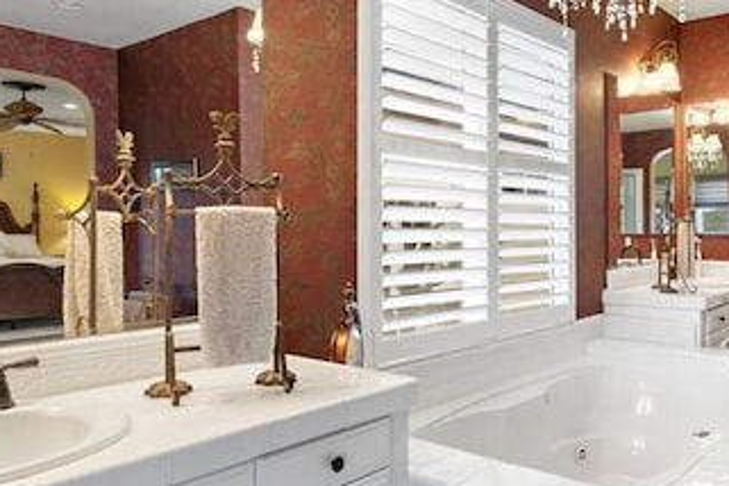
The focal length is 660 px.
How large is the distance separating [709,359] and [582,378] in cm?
57

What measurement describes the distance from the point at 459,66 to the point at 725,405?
1817 millimetres

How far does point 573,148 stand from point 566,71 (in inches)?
14.8

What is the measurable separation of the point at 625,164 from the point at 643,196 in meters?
0.38

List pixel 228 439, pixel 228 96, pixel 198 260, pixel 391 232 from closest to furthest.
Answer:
pixel 228 439, pixel 198 260, pixel 228 96, pixel 391 232

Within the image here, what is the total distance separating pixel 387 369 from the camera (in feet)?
7.48

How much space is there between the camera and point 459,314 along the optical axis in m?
2.54

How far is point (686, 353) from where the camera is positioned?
2901 mm

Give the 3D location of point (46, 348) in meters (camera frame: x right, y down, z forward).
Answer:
(-0.68, 0.23, 1.55)

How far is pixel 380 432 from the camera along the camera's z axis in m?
1.52

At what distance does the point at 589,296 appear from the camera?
3330 mm

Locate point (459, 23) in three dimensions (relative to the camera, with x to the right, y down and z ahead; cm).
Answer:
(38, -86, 256)

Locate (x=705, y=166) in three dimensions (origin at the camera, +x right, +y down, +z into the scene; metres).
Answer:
(2.25, -0.50, 4.10)

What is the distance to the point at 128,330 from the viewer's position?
1.69 metres

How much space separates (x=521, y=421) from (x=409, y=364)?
57 cm

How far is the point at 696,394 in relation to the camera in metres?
2.80

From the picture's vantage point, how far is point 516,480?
1599 millimetres

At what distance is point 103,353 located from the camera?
1.63 metres

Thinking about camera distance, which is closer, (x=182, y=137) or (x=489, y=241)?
(x=182, y=137)

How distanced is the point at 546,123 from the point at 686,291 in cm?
129

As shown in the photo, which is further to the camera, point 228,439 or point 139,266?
point 139,266

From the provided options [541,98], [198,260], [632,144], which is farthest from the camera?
[632,144]

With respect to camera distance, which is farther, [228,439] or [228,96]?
[228,96]
